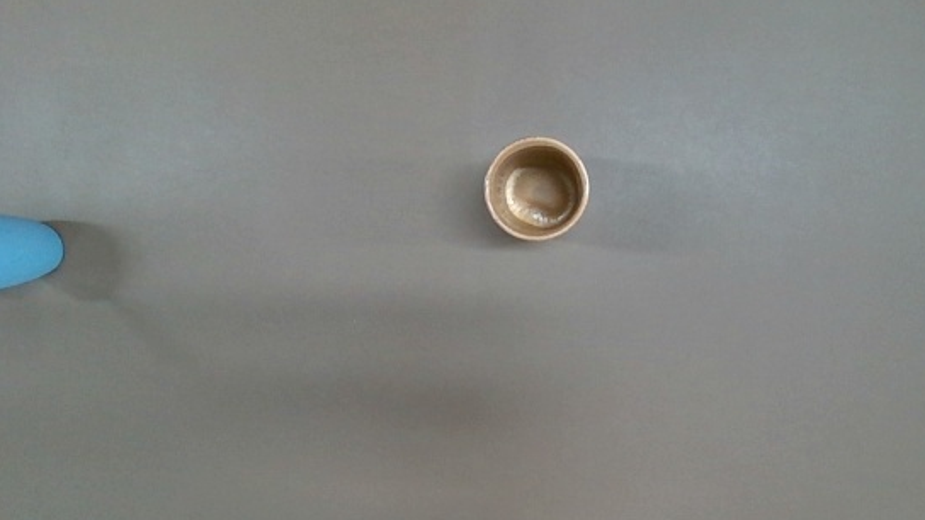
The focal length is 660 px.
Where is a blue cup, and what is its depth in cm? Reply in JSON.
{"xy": [12, 250], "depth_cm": 60.3}
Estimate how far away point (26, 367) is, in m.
0.706
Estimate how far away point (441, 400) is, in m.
0.676
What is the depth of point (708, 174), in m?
0.621
